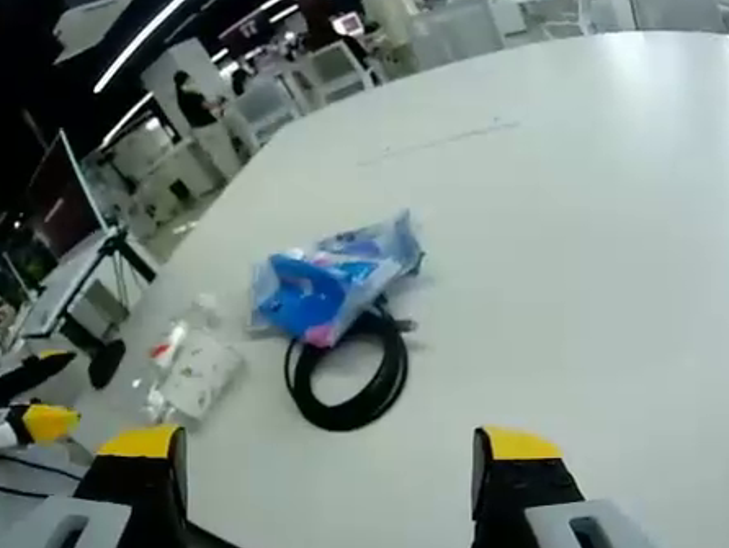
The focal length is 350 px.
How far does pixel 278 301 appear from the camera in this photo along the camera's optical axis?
0.353m

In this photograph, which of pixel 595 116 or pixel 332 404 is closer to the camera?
pixel 332 404

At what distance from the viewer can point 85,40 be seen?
1.955m

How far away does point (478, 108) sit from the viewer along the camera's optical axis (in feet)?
1.869

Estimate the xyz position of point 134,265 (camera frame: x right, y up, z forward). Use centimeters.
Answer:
(-57.6, 2.2, 73.7)

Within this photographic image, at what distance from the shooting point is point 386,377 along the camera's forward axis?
0.816 feet

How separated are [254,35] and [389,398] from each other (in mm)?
3790

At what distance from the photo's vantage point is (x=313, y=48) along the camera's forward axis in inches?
95.77

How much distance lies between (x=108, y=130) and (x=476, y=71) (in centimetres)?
547.7

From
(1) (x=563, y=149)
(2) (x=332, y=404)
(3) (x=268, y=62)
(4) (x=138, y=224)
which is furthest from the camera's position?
(4) (x=138, y=224)

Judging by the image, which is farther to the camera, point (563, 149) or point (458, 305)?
point (563, 149)

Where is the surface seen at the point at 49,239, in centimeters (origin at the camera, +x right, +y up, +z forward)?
(-81.8, 9.5, 62.6)

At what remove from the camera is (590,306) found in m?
0.226

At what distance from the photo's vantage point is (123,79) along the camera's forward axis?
3.882 metres

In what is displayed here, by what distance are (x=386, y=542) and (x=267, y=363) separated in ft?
0.694

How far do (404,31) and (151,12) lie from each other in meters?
3.457

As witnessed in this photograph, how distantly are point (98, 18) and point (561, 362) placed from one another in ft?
12.698

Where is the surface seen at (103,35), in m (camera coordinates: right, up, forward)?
(-2.628, 2.578, 2.189)

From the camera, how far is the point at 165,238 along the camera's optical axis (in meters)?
3.609

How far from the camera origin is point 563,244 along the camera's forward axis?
28.0 centimetres

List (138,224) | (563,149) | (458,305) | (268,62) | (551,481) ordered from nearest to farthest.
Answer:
1. (551,481)
2. (458,305)
3. (563,149)
4. (268,62)
5. (138,224)

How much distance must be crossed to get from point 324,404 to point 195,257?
49.6cm

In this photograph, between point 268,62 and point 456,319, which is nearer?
point 456,319
